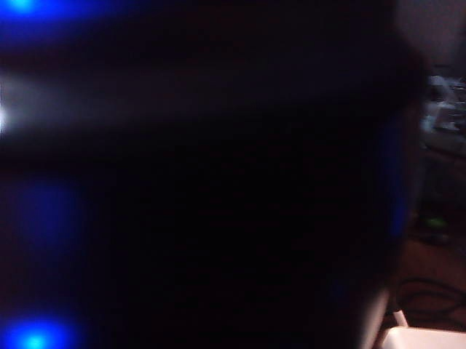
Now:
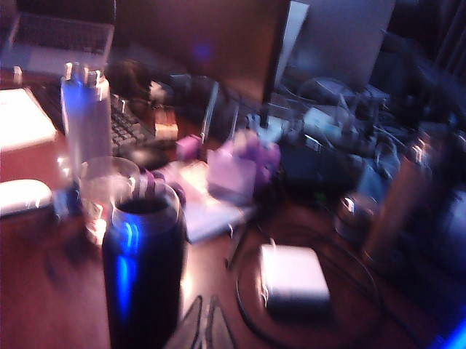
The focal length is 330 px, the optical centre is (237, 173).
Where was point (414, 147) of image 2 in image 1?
out of view
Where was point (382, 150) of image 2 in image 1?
out of view
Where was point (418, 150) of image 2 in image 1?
out of view
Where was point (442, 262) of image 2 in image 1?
out of view
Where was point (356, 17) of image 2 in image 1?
out of view
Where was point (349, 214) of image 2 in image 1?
out of view
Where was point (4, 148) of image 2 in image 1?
out of view
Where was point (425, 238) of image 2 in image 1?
out of view
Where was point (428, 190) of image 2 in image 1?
out of view
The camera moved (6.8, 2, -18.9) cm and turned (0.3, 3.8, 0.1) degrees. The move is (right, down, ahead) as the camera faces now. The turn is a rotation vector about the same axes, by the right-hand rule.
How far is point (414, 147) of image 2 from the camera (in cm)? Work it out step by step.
Same point in image 1: out of view, so can't triangulate
Depth by eye ≈ 42.3 cm
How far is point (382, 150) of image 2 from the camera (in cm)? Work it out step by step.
Same point in image 1: out of view, so can't triangulate
Depth by eye ≈ 84.8 cm
